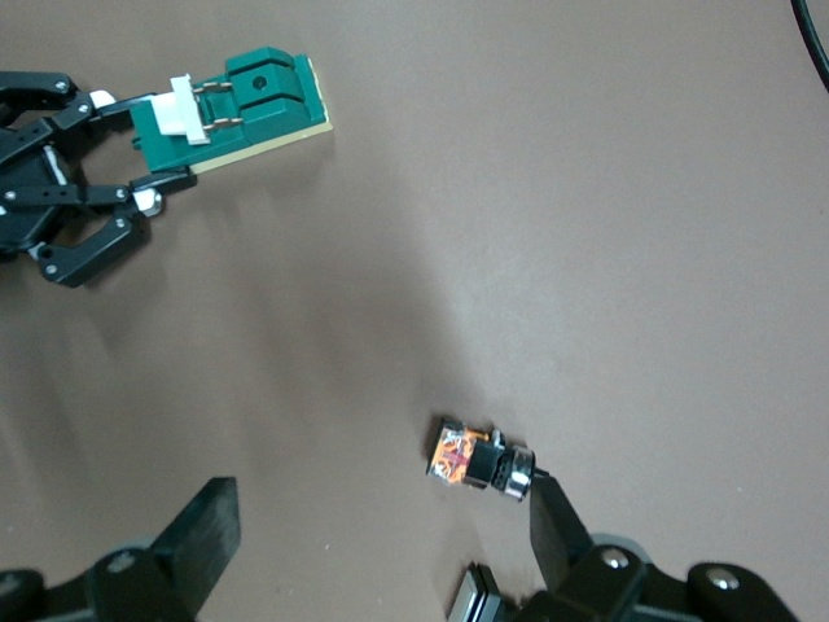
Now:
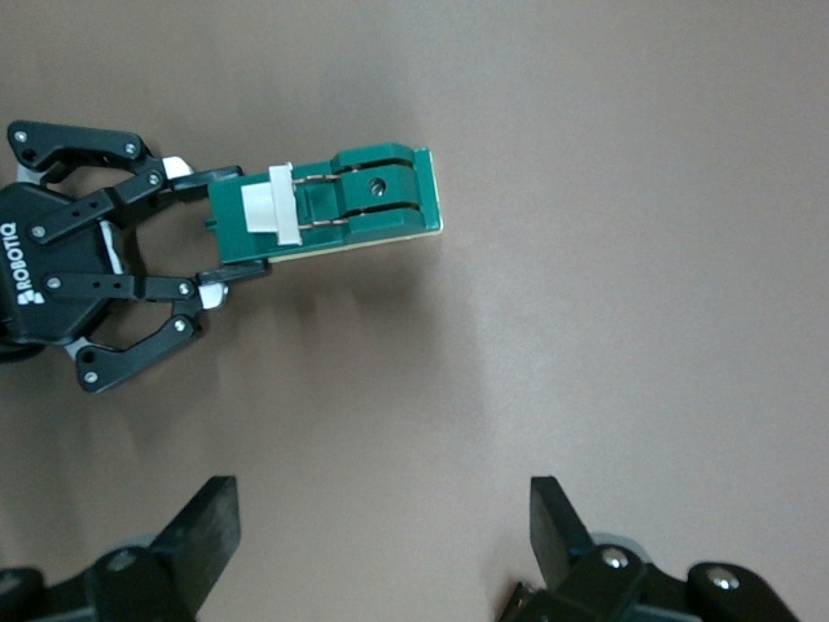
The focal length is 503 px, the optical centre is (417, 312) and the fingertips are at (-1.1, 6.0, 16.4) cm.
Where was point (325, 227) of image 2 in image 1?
[227, 127]
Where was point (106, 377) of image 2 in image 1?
[64, 268]
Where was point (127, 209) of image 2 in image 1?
[66, 136]
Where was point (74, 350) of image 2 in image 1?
[35, 250]
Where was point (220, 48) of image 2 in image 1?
[129, 0]
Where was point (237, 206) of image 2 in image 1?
[152, 118]
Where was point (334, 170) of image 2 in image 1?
[227, 78]
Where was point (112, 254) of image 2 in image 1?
[56, 171]
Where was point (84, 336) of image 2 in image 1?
[44, 241]
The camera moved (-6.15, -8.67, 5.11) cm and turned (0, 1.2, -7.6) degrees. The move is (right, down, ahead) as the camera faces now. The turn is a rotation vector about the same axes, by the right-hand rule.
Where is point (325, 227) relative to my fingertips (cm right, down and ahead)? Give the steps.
Same point in image 1: (227, 127)
Lens distortion: small
Without the rotation = (227, 127) rotated by (0, -1.2, 7.6) degrees = (241, 101)
Parallax in y = 101 - 227 = -126 px
Pixels from centre = 101 - 312 = -211 px
Depth = (focal length · move down - pixels from centre · move ahead) / parallax = (503 · (-8.67) - (-211) · 5.11) / (-126) = (-4361.01 - (-1078.21)) / (-126) = -3282.8 / (-126) = 26.1 cm
Right of the camera = (x - centre x) · depth / focal length = (325 - 417) · 26.1 / 503 = -4.8 cm
Down from the camera = (y - centre y) · depth / focal length = (227 - 312) · 26.1 / 503 = -4.4 cm
Offset = (right, down, depth) - fingertips = (-4.8, -4.4, 26.1) - (-1.1, 6.0, 16.4) = (-3.7, -10.4, 9.7) cm
Would the fingertips close on that exact spot? no
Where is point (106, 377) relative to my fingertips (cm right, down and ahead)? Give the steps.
Same point in image 1: (64, 268)
Lens distortion: small
Without the rotation = (64, 268) rotated by (0, -1.2, 7.6) degrees = (57, 220)
Parallax in y = 220 - 377 = -157 px
Pixels from centre = 220 - 312 = -92 px
Depth = (focal length · move down - pixels from centre · move ahead) / parallax = (503 · (-8.67) - (-92) · 5.11) / (-157) = (-4361.01 - (-470.12)) / (-157) = -3890.89 / (-157) = 24.8 cm
Right of the camera ≈ -15.5 cm
Down from the camera ≈ 3.2 cm
Offset = (right, down, depth) - fingertips = (-15.5, 3.2, 24.8) - (-1.1, 6.0, 16.4) = (-14.4, -2.8, 8.4) cm
Would the fingertips close on that exact spot? no
